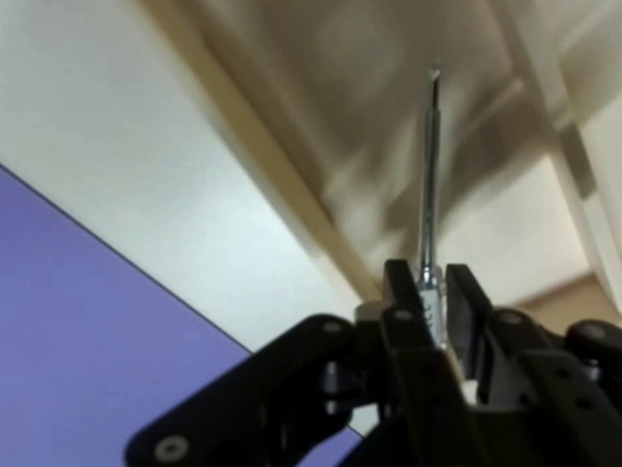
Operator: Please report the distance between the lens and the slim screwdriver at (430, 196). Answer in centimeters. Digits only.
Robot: 18.4
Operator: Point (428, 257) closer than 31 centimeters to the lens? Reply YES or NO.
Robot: YES
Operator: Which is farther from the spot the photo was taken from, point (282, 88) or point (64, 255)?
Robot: point (64, 255)
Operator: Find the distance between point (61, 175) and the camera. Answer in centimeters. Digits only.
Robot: 18.1
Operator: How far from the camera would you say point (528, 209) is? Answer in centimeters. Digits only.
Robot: 19.1
